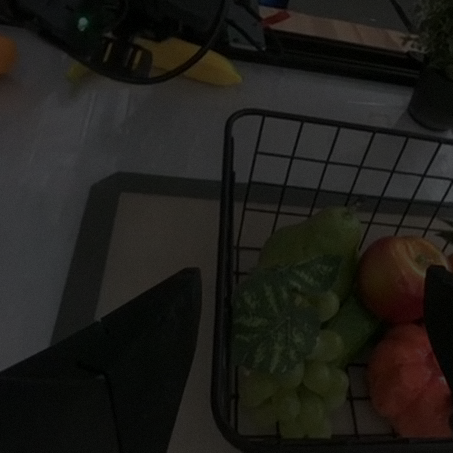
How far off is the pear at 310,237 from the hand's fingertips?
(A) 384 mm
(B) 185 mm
B
